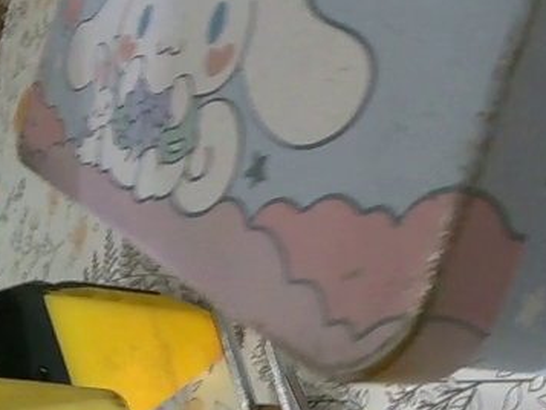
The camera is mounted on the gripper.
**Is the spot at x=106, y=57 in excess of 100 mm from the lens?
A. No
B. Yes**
B

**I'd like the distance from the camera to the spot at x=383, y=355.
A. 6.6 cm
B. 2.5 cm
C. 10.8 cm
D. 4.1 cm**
A

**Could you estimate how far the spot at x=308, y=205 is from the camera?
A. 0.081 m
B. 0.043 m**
A

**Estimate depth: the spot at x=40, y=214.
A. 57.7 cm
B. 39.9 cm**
B

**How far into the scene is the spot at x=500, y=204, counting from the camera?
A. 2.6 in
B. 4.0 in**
A

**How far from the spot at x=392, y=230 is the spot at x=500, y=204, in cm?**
1.3 cm

